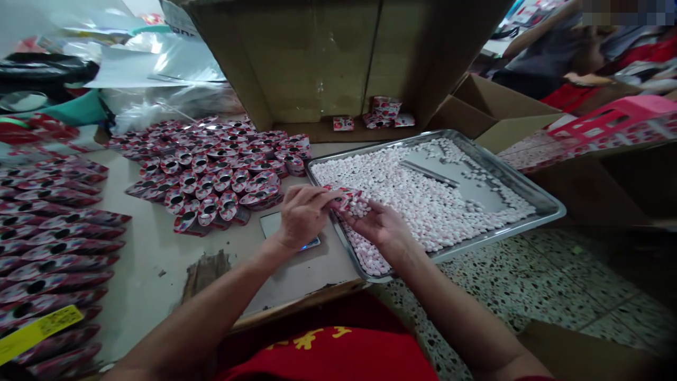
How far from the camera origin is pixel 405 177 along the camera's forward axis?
1.498ft

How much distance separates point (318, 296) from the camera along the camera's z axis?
0.986 ft

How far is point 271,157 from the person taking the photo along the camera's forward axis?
1.576 ft

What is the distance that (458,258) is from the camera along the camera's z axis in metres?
1.067

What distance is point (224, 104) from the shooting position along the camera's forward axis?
1.959 feet

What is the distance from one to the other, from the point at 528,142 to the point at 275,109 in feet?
8.457

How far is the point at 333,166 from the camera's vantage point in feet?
1.537

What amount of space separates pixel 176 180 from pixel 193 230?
16.6cm

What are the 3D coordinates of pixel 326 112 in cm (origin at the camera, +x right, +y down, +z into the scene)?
(-2.3, -35.5, 56.9)

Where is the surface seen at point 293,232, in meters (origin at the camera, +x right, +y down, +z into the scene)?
(-0.064, 0.088, 0.261)

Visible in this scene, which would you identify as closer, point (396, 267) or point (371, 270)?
point (396, 267)

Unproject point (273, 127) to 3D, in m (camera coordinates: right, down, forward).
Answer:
(-0.217, -0.299, 0.594)

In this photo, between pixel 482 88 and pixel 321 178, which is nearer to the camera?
pixel 321 178

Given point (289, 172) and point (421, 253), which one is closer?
point (421, 253)

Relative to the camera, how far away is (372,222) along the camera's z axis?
0.320 metres

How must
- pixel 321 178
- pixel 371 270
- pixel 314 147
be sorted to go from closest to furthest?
pixel 371 270, pixel 321 178, pixel 314 147

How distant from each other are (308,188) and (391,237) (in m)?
0.168

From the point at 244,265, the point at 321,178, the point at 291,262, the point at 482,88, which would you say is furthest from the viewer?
the point at 482,88

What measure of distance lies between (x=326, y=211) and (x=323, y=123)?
0.478 meters

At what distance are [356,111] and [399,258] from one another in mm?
601

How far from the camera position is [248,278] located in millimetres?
238

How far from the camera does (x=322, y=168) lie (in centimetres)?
46.6

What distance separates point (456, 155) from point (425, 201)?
0.242 metres
